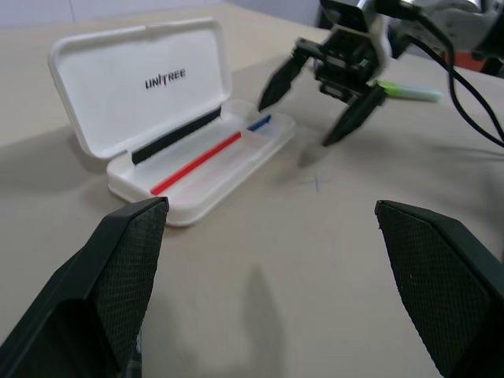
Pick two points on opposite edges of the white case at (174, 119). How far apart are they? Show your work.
Real size ≈ 14.0 cm
Edges: (106, 31), (230, 192)
Size in the image = √((230 - 106)² + (192 - 31)²) = 203 px
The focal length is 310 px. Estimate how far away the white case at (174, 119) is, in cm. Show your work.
Distance = focal length × real size / size in the image = 310 × 14.0 / 203 = 21.4 cm
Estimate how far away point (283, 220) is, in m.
0.233
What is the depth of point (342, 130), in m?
0.274
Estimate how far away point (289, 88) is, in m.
0.318
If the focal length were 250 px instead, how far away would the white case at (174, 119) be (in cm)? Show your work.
Distance = focal length × real size / size in the image = 250 × 14.0 / 203 = 17.2 cm
